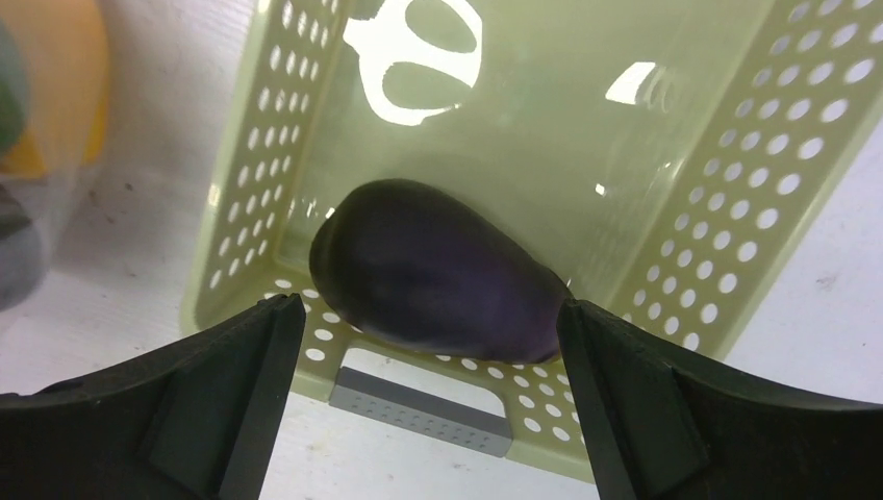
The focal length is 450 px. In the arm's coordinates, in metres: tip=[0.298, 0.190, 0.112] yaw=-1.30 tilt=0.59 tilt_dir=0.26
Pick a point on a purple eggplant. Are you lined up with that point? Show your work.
Purple eggplant: at (424, 276)
Where the gripper would land: (429, 267)
Offset right in the picture ≈ -0.002 m
Offset up in the picture ≈ -0.004 m
Picture right, in the arm's axes = (cos(yaw), sin(yaw)) = (cos(-1.30), sin(-1.30)) = (0.267, -0.964)
Picture up, in the arm's axes = (-sin(yaw), cos(yaw)) = (0.964, 0.267)
Move = offset right * picture right + offset up * picture up = -0.002 * (0.267, -0.964) + (-0.004) * (0.964, 0.267) = (-0.004, 0.001) m
New position = tip + move = (0.298, 0.190) + (-0.004, 0.001) = (0.294, 0.191) m
Distance to move = sqrt((-0.004)^2 + 0.001^2) = 0.004 m
Lined up (within 0.02 m)? 0.004 < 0.02, so yes
